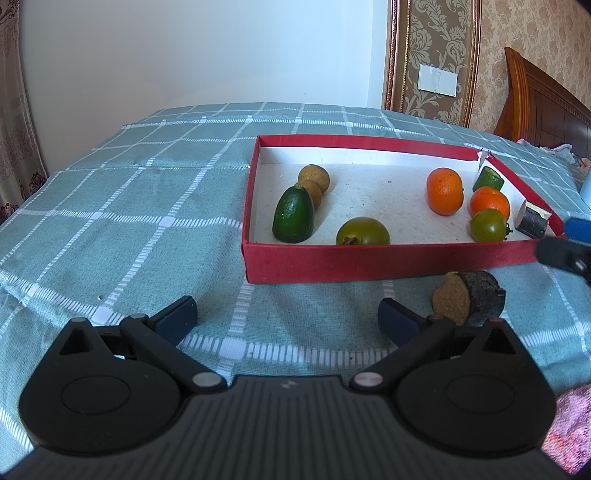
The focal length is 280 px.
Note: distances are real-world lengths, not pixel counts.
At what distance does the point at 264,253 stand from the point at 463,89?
103.5 cm

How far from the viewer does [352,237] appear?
0.163 meters

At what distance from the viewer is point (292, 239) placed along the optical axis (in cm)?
19.5

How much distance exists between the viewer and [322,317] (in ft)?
0.497

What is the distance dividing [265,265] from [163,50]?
82.3cm

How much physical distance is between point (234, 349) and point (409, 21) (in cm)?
93.5

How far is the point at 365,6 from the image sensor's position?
0.626 meters

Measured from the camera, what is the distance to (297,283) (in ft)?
0.564

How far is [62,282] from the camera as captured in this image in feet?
0.521

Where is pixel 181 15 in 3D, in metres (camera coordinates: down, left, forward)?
(-0.642, 0.313, 0.575)

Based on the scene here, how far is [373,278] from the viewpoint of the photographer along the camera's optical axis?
168mm

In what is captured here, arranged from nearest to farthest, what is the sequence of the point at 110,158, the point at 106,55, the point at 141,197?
the point at 141,197
the point at 110,158
the point at 106,55

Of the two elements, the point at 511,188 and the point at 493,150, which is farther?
the point at 493,150

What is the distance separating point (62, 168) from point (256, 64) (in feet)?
2.027

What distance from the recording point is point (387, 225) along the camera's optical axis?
0.219 metres

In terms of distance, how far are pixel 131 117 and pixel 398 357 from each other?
949 mm

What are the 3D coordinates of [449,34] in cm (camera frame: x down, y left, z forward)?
(-66.7, -54.5, 62.2)

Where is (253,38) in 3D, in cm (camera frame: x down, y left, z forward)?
(-57.7, 10.1, 66.2)

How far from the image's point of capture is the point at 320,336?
141 millimetres

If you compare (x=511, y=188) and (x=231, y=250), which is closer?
(x=231, y=250)

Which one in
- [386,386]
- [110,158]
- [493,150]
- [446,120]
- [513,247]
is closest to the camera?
[386,386]

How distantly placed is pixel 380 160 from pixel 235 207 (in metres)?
0.184
